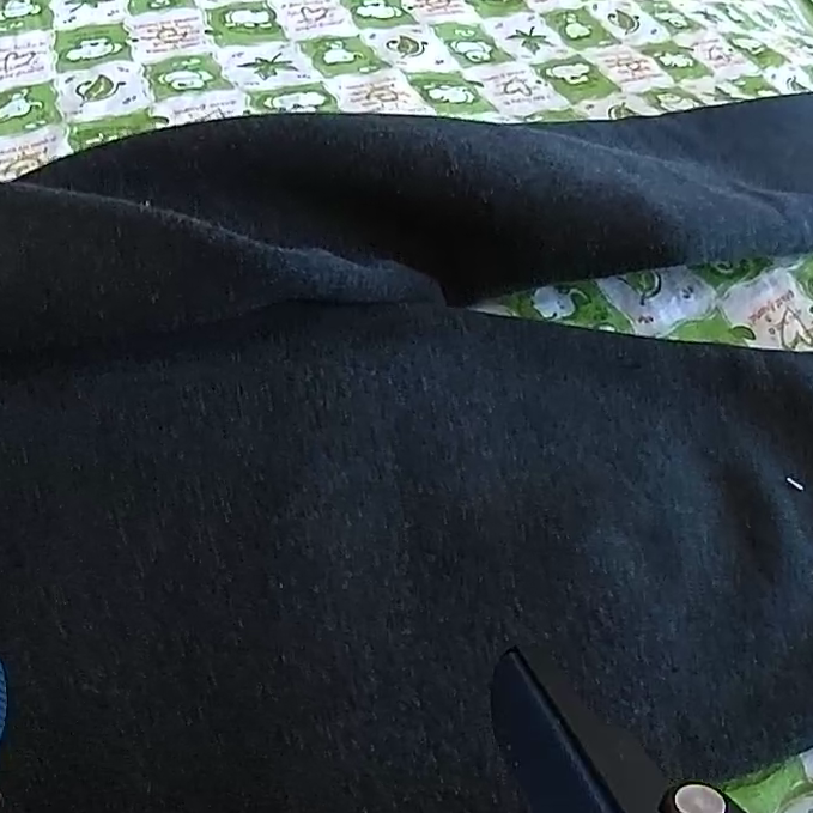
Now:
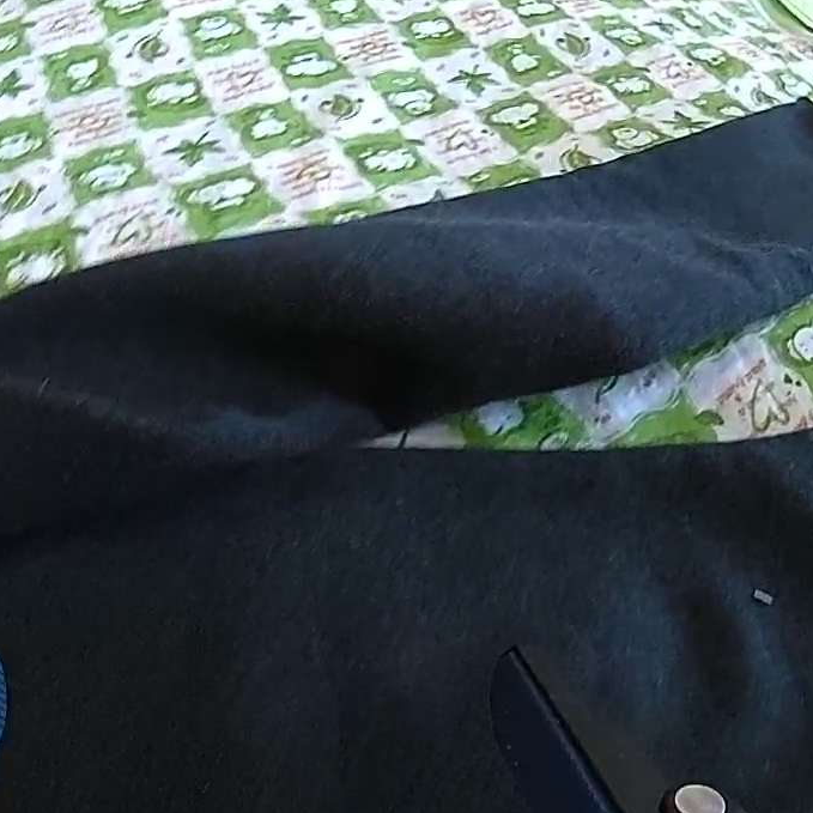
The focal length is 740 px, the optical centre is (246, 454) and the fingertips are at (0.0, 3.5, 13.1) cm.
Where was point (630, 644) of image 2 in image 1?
[677, 501]
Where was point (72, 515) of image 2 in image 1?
[155, 332]
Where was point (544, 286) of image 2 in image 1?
[602, 182]
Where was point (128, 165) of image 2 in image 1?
[205, 72]
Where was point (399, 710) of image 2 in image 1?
[465, 535]
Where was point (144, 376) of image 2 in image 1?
[232, 219]
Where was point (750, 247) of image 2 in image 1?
[781, 193]
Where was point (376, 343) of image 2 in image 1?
[449, 213]
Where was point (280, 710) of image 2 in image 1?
[350, 526]
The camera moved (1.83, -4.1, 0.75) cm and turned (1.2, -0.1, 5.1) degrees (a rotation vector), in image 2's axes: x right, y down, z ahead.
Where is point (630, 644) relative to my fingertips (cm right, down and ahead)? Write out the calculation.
Match in image 1: (677, 501)
Lens distortion: too large to triangulate
Estimated depth ≈ 16.2 cm
Right of the camera ≈ 9.6 cm
Down from the camera ≈ 4.7 cm
Offset = (right, down, depth) - fingertips = (9.6, 4.7, 16.2) - (0.0, 3.5, 13.1) = (9.6, 1.2, 3.1) cm
Between the fingers? no
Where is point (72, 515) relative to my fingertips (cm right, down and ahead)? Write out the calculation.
Match in image 1: (155, 332)
Lens distortion: small
Corrected for the turn = (155, 332) rotated by (-1.2, 0.1, -5.1) degrees = (147, 356)
Disparity in y = 356 - 515 = -159 px
Pixels from centre = 356 - 454 = -98 px
Depth = (focal length · move down - pixels from centre · move ahead) / disparity = (740 · (-4.1) - (-98) · 0.75) / (-159) = (-3034 - (-73.5)) / (-159) = -2960.5 / (-159) = 18.6 cm
Right of the camera = (x - centre x) · depth / focal length = (72 - 246) · 18.6 / 740 = -4.4 cm
Down from the camera = (y - centre y) · depth / focal length = (515 - 454) · 18.6 / 740 = 1.5 cm
Offset = (right, down, depth) - fingertips = (-4.4, 1.5, 18.6) - (0.0, 3.5, 13.1) = (-4.4, -2.0, 5.5) cm
Between the fingers? no
